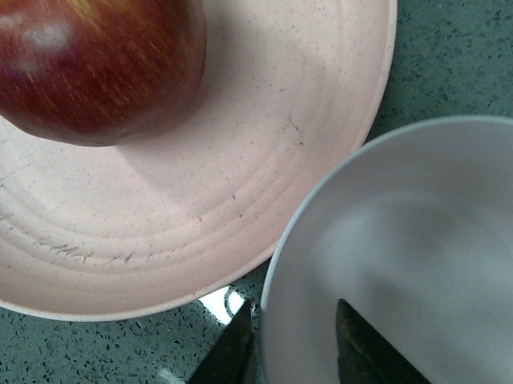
Please find the distance between the plate at pixel (131, 230) and the gripper's fingertips. (Unit: centimetres) No need to be exact.
approx. 9 centimetres
Please find the distance between the apple at pixel (81, 66) and the gripper's fingertips. (Unit: centimetres) No need to be exact.
approx. 8 centimetres
